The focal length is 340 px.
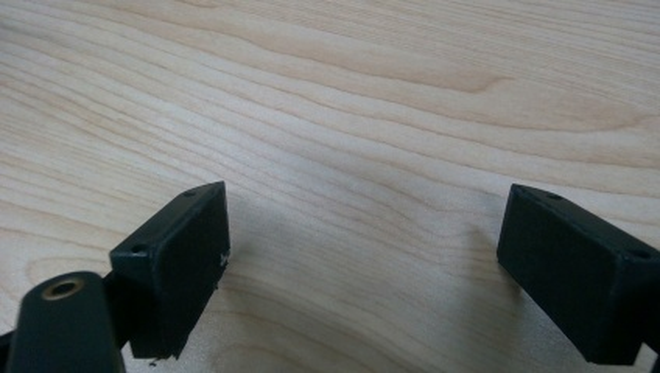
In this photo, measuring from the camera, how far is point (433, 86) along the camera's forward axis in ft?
0.439

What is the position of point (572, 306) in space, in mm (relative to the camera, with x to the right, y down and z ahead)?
(49, 25, 68)

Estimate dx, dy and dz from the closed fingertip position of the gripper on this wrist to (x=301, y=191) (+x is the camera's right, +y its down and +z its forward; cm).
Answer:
(-1.8, -0.5, 0.2)

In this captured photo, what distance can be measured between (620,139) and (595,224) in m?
0.077

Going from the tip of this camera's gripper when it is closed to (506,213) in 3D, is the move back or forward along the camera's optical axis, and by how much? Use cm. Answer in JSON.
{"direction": "back", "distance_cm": 2.6}

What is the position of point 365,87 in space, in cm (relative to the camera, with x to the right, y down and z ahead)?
(1.4, -3.9, 13.5)

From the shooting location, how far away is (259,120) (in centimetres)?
12.8

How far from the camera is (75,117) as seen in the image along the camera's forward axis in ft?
0.432

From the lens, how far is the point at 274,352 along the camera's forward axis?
9.3cm

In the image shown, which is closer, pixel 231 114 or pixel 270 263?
pixel 270 263

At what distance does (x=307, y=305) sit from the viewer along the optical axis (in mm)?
98

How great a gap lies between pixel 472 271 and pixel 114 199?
0.390 ft

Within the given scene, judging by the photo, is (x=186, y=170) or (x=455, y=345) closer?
(x=455, y=345)

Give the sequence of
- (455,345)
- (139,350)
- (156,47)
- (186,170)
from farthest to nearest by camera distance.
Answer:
(156,47) → (186,170) → (455,345) → (139,350)

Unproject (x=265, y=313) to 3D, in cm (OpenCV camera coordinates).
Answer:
(-1.8, 3.7, 9.7)

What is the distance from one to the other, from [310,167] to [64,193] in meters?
0.086

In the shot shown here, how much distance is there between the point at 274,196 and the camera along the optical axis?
0.114 m

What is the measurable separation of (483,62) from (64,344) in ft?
0.508

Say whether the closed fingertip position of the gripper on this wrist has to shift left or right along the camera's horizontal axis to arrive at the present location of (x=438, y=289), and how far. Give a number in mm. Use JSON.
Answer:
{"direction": "right", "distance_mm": 23}

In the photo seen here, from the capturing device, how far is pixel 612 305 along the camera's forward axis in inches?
2.38

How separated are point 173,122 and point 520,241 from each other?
12.2cm

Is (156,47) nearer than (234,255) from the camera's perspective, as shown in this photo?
No

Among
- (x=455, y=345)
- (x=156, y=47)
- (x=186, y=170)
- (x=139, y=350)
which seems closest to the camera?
(x=139, y=350)

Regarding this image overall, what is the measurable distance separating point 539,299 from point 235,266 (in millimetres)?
81

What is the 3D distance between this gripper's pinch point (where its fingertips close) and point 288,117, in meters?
0.044

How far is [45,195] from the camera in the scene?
0.116m

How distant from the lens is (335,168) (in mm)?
118
